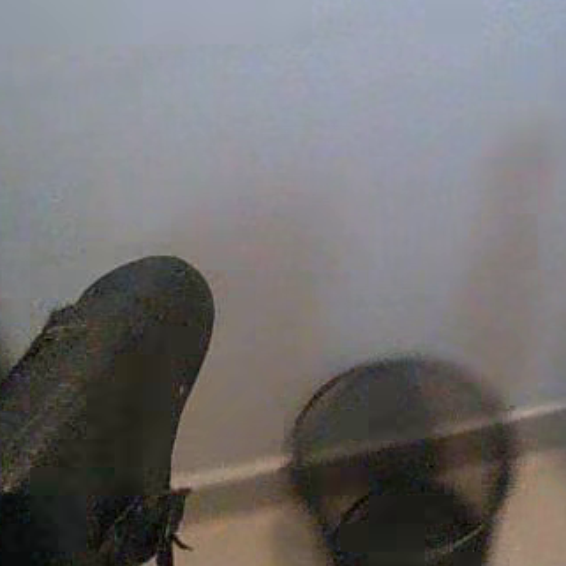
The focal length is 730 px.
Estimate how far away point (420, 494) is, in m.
0.942
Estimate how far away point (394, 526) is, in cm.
92.0
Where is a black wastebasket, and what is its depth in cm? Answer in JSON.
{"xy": [404, 480], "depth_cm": 94.9}
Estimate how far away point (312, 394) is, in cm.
86.9
